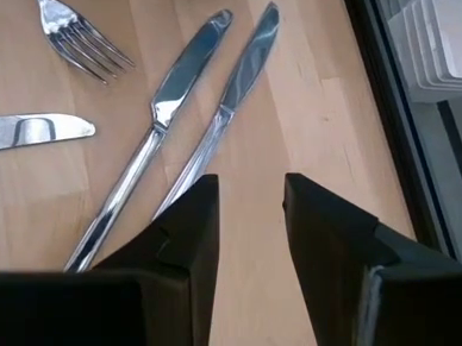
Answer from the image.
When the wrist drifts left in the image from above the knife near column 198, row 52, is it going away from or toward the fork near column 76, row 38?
toward
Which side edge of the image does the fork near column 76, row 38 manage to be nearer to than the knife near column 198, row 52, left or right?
left
